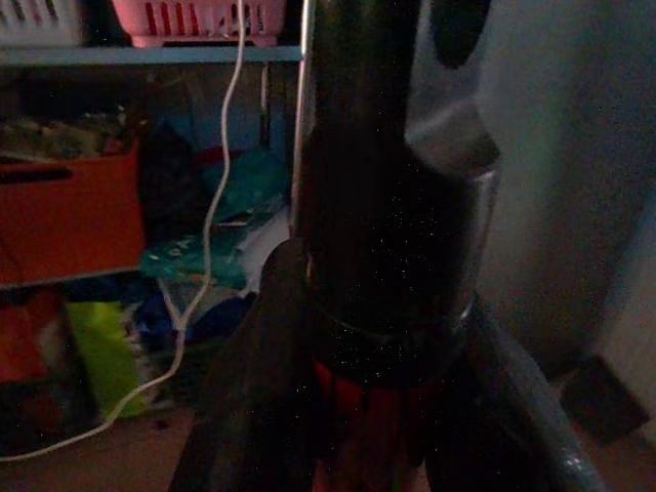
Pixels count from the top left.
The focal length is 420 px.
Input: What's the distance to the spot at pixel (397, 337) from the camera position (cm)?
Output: 5.7 cm
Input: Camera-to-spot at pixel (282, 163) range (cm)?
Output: 93.2 cm
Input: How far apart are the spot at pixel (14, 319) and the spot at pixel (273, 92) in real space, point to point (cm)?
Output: 68.4 cm
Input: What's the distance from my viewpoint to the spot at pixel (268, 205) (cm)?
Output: 88.2 cm
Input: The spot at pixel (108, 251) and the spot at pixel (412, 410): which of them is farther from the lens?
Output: The spot at pixel (108, 251)
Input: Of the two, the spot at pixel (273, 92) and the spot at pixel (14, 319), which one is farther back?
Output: The spot at pixel (273, 92)
